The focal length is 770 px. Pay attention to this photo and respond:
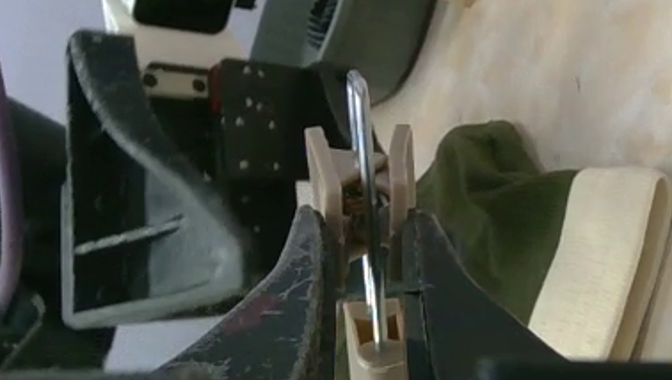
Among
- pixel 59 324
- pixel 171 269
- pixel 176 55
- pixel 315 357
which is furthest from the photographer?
pixel 59 324

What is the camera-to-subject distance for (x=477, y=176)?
1.013ft

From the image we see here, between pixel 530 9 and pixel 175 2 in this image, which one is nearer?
pixel 175 2

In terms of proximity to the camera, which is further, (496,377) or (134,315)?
(134,315)

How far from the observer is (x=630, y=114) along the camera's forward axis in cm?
25.8

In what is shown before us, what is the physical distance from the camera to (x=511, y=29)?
14.43 inches

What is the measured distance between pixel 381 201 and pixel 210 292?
8.7 cm

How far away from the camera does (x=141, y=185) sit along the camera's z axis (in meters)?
0.248

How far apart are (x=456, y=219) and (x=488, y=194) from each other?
0.032 meters

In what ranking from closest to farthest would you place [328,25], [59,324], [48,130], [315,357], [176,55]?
[315,357]
[176,55]
[48,130]
[59,324]
[328,25]

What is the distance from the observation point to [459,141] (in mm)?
332

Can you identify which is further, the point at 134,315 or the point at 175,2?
the point at 175,2

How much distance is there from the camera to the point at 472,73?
39.7 cm

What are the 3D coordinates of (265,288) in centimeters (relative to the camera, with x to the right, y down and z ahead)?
(-0.9, 1.3, 10.4)

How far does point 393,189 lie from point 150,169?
12.3cm

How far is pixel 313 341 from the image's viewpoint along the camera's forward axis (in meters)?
0.087

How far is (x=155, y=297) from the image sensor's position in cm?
23.7

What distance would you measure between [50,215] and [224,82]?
0.098 m

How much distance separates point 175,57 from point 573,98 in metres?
0.160

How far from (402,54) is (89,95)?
0.839ft

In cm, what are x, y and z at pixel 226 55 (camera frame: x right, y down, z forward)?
(-4.6, -5.7, 32.7)

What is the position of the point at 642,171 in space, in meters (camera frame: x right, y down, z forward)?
(0.096, -0.006, 0.234)

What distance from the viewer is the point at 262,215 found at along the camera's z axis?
0.988ft
